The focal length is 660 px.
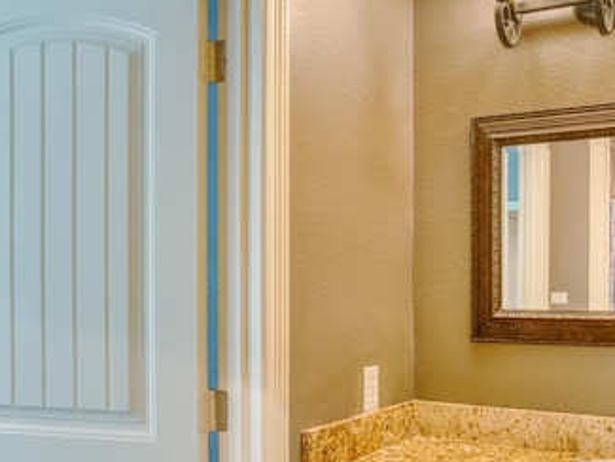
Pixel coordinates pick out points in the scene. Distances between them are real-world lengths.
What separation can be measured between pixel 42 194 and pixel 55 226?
3.2 inches

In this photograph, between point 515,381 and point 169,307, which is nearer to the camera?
point 169,307

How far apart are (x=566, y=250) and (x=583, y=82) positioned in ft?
1.51

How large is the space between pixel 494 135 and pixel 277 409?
3.25 ft

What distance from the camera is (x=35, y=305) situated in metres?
1.61

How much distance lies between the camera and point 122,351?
1.52 meters

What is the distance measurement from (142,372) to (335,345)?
451 mm

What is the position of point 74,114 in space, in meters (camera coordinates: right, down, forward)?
(-0.51, -0.25, 1.62)

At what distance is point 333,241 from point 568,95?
76cm

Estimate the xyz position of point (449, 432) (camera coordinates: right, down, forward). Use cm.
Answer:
(41, 59, 186)

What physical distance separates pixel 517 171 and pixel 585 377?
1.99ft

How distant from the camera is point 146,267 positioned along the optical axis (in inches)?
59.8

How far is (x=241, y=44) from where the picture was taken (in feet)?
4.88

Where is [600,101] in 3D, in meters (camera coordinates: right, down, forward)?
(0.78, -0.35, 1.70)

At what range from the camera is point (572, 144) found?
5.70 ft

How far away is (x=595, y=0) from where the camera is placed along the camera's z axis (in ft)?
5.27

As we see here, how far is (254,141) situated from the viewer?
1.46 meters

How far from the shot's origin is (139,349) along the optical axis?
4.96ft

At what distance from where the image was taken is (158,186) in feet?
4.97

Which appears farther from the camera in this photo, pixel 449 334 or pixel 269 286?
pixel 449 334
